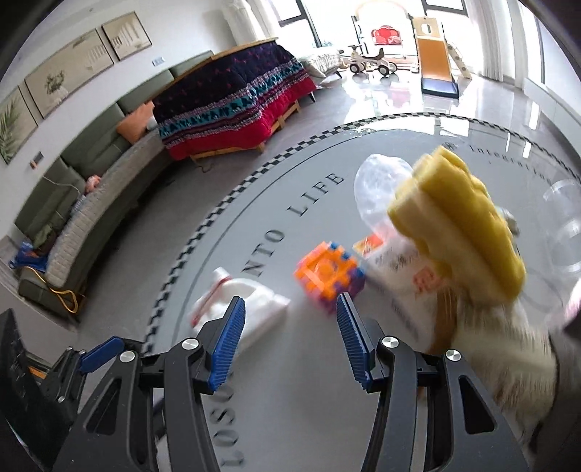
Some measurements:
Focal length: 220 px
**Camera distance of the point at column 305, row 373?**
14.9 centimetres

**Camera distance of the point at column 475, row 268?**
8.3 centimetres

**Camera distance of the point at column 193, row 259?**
26.3 centimetres

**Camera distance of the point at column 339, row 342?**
15.5 centimetres

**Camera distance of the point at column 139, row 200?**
157.2 centimetres

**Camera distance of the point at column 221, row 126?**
112.3 centimetres

